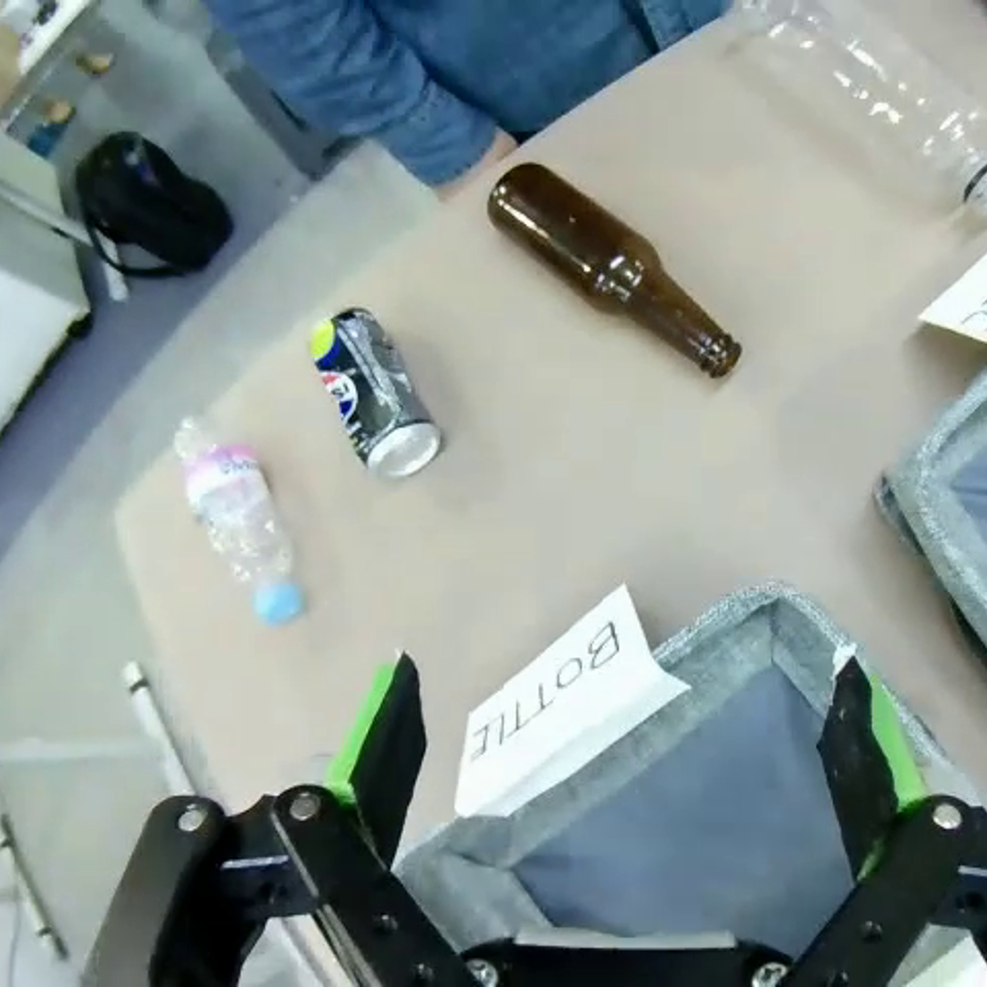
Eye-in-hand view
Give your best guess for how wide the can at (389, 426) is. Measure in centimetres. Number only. 5.0
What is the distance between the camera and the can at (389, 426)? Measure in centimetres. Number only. 45.1
